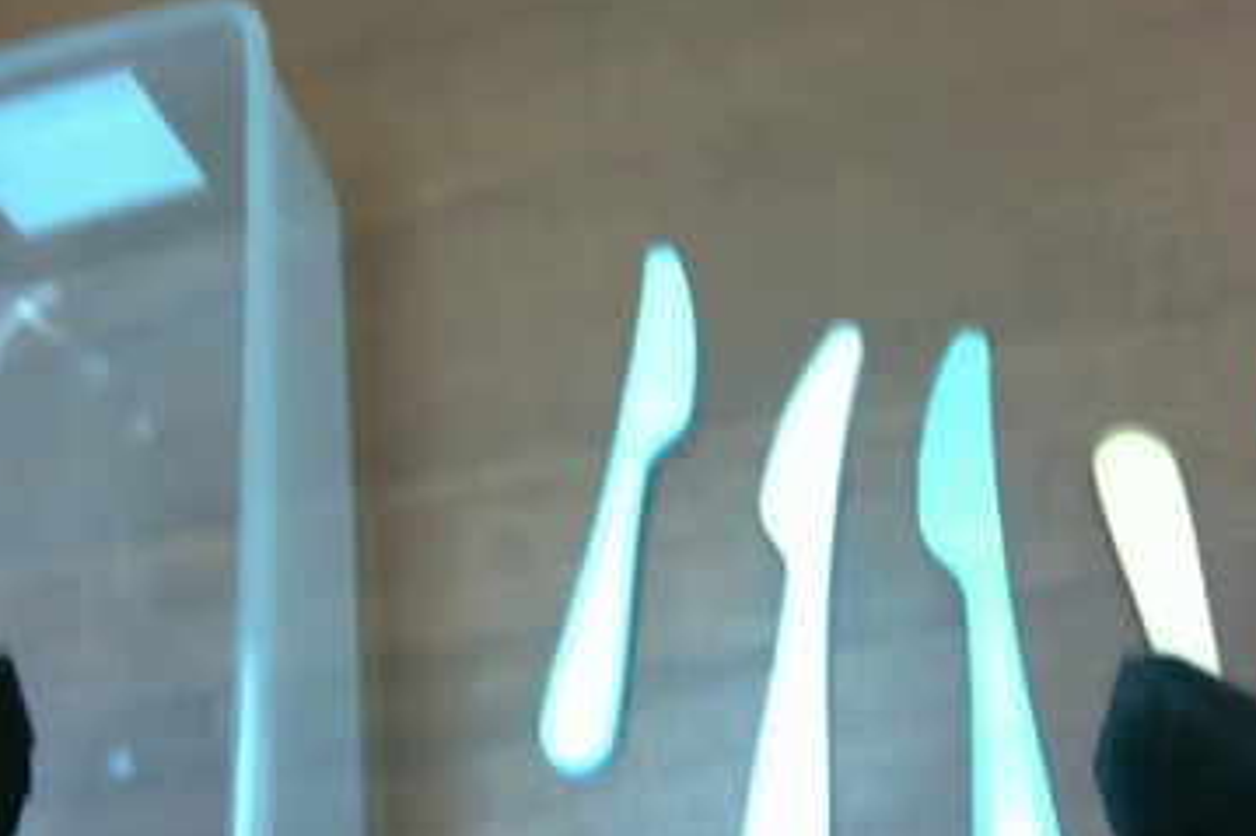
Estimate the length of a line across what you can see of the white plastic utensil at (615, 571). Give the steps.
Real size: about 16.7 cm
Endpoints: (569, 774), (683, 272)
Apparent size = sqrt((683 - 569)^2 + (774 - 272)^2) = 515 px
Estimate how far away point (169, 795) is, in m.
0.34
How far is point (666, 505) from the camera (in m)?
0.35
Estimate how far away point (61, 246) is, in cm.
46.2
